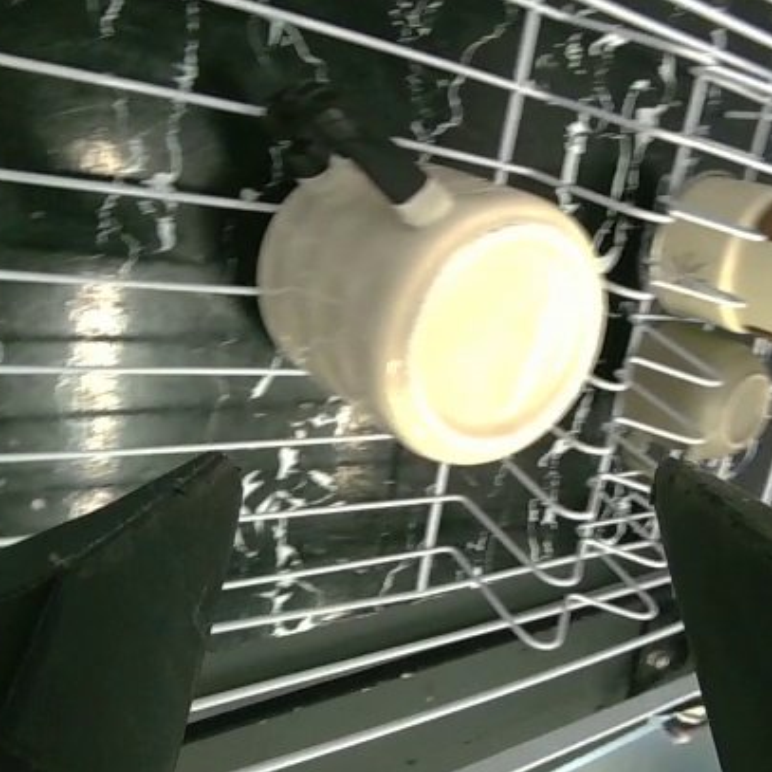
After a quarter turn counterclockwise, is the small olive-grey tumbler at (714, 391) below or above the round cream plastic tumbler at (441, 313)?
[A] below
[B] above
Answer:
B
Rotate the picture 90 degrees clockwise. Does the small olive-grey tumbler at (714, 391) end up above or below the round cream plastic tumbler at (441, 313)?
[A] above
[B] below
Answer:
B
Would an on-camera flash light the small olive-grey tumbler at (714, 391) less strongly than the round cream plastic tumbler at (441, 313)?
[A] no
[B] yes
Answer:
B
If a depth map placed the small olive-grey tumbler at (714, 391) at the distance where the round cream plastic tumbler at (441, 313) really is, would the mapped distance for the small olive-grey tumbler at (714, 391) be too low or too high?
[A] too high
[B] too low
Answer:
B
